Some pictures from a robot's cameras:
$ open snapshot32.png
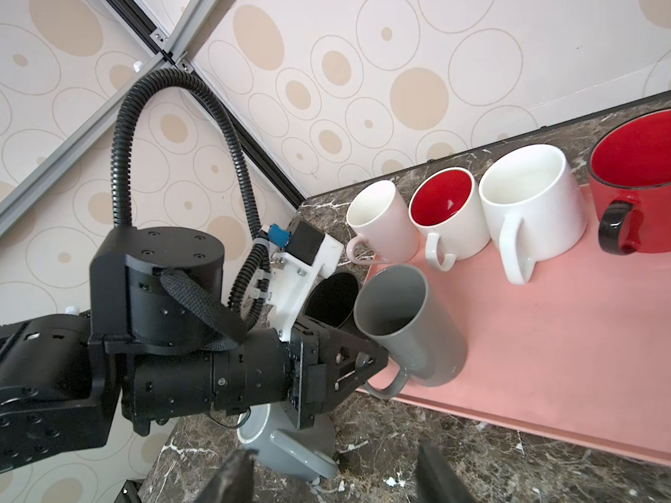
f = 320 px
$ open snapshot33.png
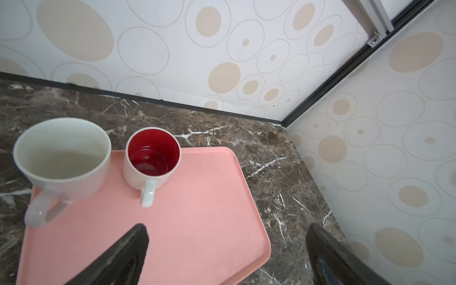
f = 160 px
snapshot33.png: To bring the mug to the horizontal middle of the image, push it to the right.
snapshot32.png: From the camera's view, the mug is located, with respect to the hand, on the right.
